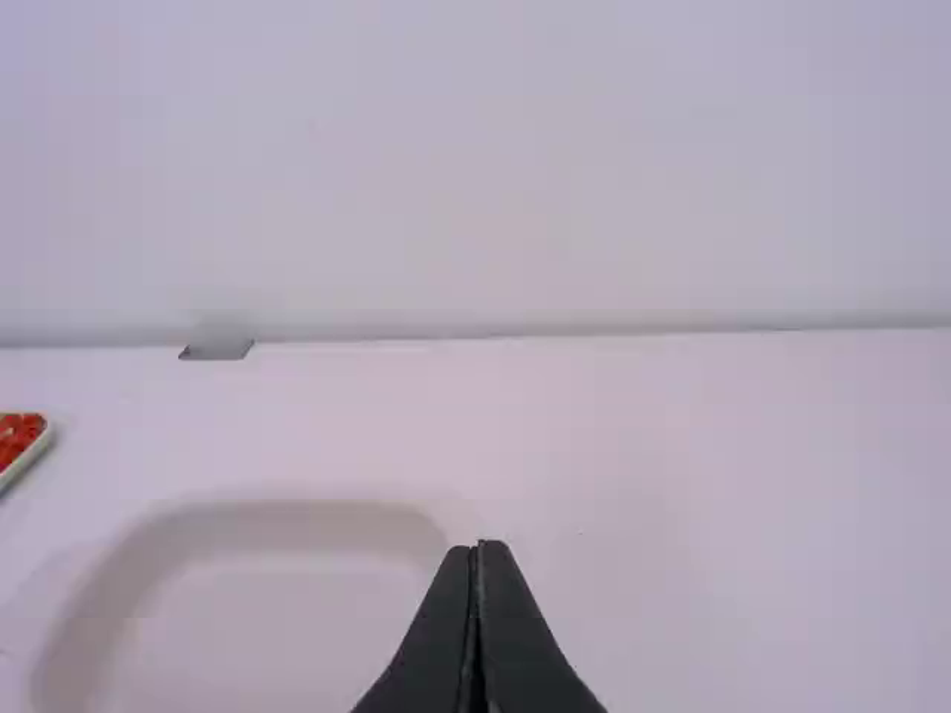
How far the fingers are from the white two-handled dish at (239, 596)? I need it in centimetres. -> 27.4
